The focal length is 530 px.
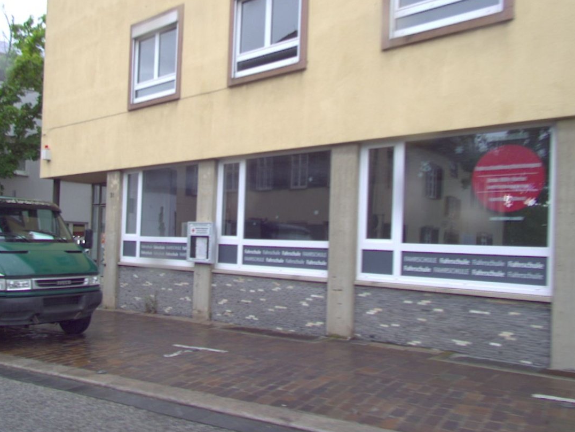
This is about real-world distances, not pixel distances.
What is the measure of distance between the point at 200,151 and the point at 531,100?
573cm

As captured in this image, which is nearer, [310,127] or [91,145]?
[310,127]

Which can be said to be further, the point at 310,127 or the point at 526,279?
the point at 310,127

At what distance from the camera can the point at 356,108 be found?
8.42 m

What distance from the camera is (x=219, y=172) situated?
10.3 metres

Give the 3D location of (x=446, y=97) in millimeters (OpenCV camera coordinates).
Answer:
(2115, -1553, 7667)

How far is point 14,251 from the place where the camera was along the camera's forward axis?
7.06 metres

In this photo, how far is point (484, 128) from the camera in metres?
7.53

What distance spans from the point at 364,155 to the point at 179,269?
14.6 feet

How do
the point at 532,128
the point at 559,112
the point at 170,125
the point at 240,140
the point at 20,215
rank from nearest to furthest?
the point at 559,112 → the point at 532,128 → the point at 20,215 → the point at 240,140 → the point at 170,125

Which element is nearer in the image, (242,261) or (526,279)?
(526,279)

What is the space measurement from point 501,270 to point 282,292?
3.45 meters

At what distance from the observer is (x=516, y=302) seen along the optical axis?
23.2 ft

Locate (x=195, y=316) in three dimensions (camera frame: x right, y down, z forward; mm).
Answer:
(-1809, 1929, 10303)

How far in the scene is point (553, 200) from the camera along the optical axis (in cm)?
699

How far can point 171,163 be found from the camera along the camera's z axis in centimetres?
1094

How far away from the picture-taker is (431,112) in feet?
25.3

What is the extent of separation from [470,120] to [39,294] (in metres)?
6.17

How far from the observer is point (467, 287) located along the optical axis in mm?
7481

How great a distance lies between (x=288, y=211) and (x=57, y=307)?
1059 centimetres

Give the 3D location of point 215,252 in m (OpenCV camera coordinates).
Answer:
(-1.40, 0.69, 10.22)

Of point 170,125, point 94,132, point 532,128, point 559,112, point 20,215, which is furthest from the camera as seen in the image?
point 94,132

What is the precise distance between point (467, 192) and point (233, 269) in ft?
22.6
